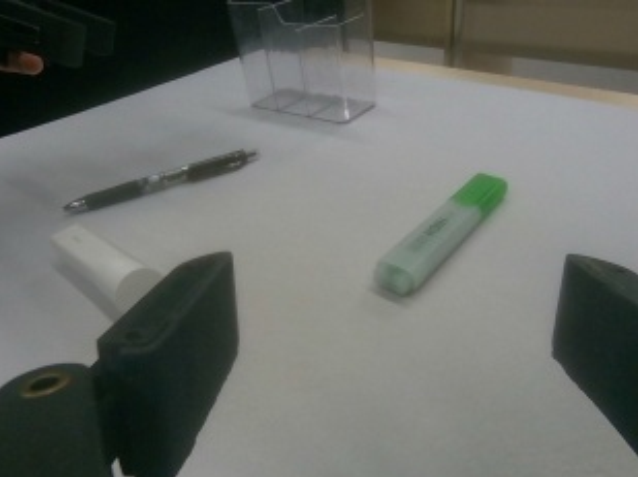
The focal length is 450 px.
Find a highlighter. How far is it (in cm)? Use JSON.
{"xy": [444, 234], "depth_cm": 25.0}
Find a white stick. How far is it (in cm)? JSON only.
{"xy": [104, 269], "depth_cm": 23.6}
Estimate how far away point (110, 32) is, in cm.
32.1
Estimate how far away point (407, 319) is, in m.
0.222
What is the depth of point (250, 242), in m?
0.283
